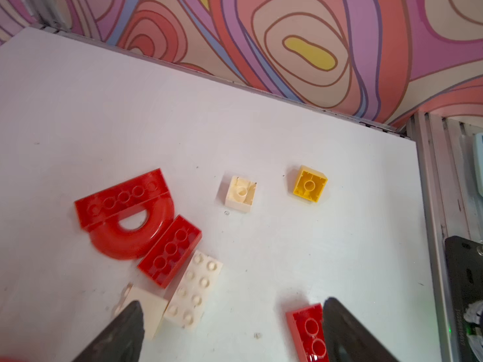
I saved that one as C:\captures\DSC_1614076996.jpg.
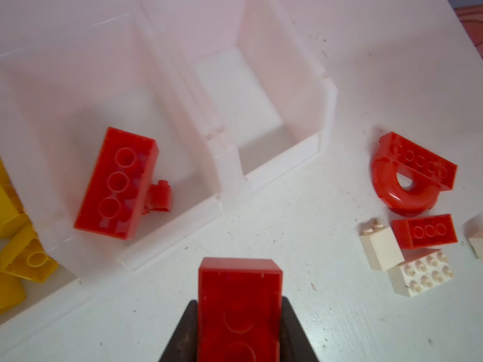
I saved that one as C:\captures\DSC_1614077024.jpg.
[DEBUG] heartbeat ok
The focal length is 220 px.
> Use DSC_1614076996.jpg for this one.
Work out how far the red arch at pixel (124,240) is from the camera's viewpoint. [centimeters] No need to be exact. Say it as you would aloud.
Twenty-four centimetres.
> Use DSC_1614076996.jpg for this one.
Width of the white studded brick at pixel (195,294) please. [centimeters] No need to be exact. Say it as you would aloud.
Three centimetres.
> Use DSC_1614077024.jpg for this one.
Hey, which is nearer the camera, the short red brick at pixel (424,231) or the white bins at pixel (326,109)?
The white bins.
